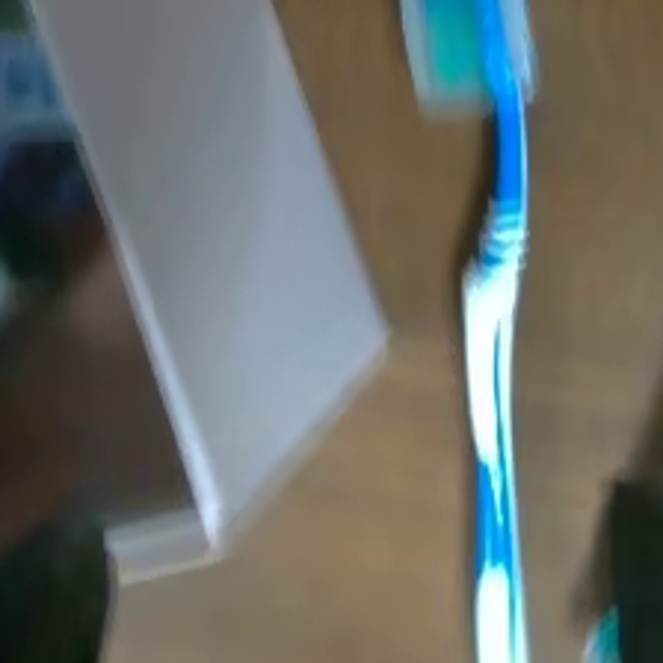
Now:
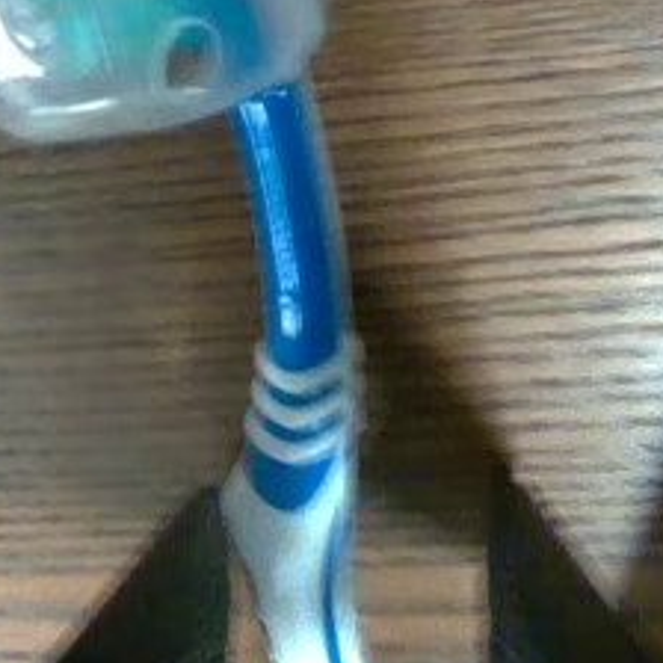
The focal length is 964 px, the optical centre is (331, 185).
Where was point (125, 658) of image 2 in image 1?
on the gripper
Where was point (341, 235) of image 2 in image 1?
[551, 194]
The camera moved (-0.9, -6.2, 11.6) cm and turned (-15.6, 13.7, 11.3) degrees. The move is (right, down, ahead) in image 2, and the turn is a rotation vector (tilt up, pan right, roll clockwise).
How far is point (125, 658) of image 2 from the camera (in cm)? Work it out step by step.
Match in image 1: it moves with the camera, so can't triangulate
Estimated depth ≈ 6.2 cm
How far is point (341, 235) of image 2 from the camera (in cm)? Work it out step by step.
Match in image 1: (551, 194)
Lens distortion: small
Corrected for the turn = (551, 194) rotated by (15.6, -13.7, -11.3) degrees = (292, -93)
Parallax in y = -93 − 235 = -328 px
Pixels from centre = -93 − 185 = -278 px
Depth = (focal length × move down − pixels from centre × move ahead) / parallax = (964 × (-6.2) − (-278) × 11.6) / (-328) = (-5976.8 − (-3224.8)) / (-328) = -2752 / (-328) = 8.4 cm
